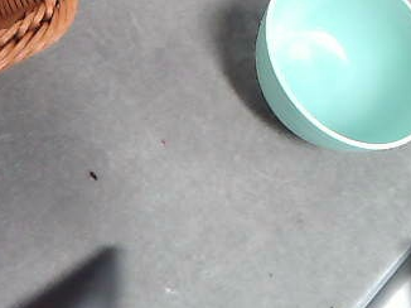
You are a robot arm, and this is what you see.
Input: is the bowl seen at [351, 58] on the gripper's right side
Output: yep
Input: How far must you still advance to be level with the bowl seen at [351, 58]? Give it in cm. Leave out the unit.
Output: 28.4
